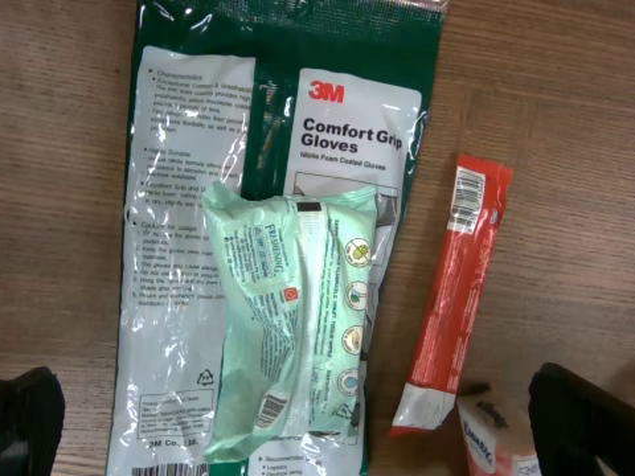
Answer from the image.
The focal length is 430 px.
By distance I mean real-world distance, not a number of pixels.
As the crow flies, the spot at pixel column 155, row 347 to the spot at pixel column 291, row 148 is one hundred eleven millimetres.
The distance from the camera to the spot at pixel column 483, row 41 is two hundred twenty-one millimetres.
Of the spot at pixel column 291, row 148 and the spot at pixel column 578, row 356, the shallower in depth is the spot at pixel column 291, row 148.
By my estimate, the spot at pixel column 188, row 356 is two hundred millimetres from the camera.
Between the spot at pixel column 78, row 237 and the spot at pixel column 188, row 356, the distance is seventy-nine millimetres.
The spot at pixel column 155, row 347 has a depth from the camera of one hundred ninety-six millimetres.
